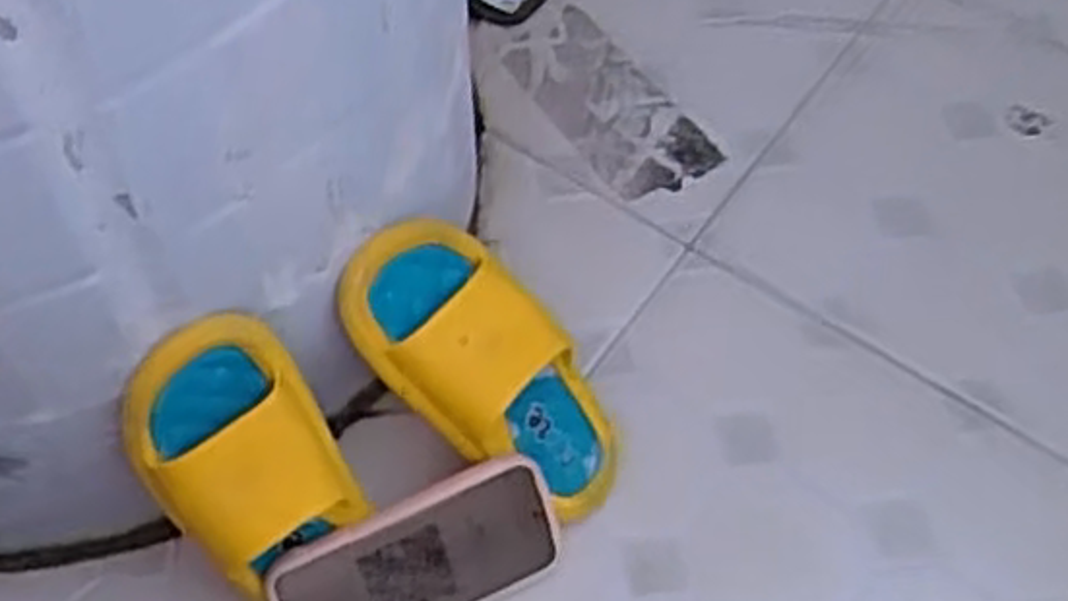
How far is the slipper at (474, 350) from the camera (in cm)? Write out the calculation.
Edge pixels: (361, 245), (608, 492)
True size across the line of sight: about 19.3 cm
Size in pixels = sqrt((608 - 361)^2 + (492 - 245)^2) = 349 px
Focal length: about 1370 px
Depth = focal length * true size / size in pixels = 1370 * 19.3 / 349 = 75.8 cm
